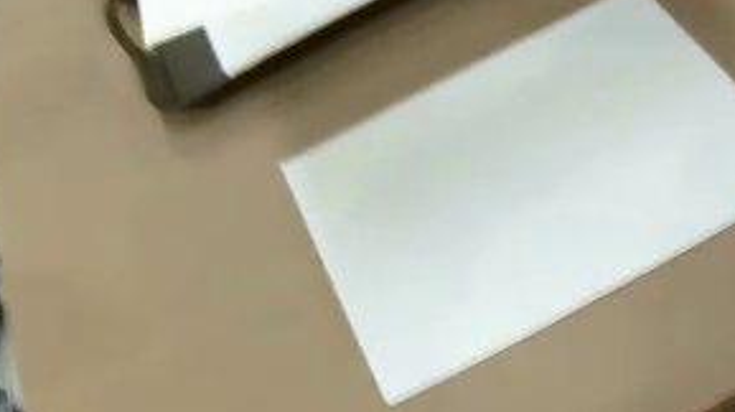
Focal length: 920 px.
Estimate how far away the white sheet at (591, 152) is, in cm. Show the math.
True size ≈ 29.2 cm
Endpoints: (335, 286), (730, 80)
Size in the image = sqrt((730 - 335)^2 + (286 - 80)^2) = 445 px
Depth = focal length * true size / size in the image = 920 * 29.2 / 445 = 60.4 cm
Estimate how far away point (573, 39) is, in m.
0.638
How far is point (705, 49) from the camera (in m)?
0.602
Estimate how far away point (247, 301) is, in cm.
58.8
